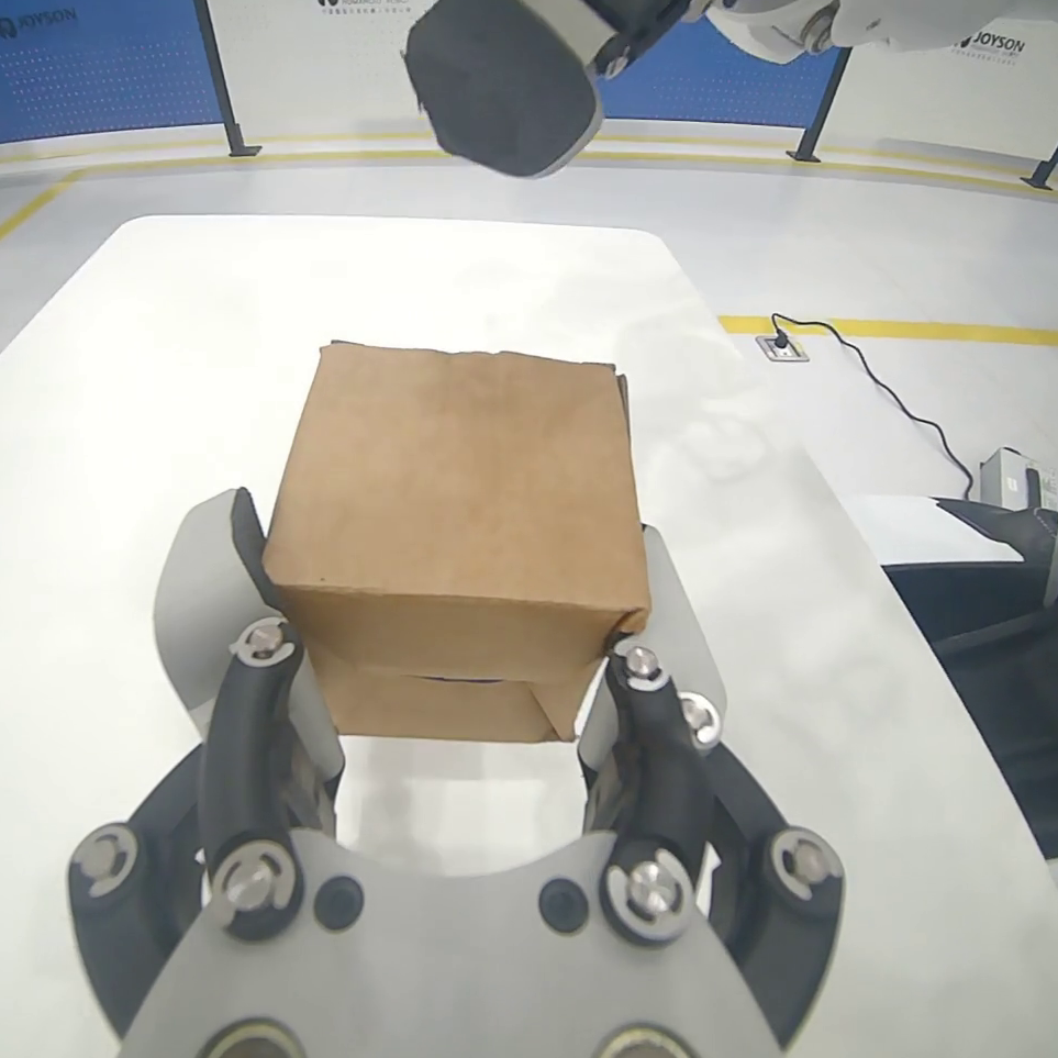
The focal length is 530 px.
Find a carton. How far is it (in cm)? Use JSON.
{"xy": [461, 491], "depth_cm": 10.9}
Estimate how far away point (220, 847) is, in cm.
6.2
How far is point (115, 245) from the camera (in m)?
0.519
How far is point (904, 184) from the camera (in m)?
2.492
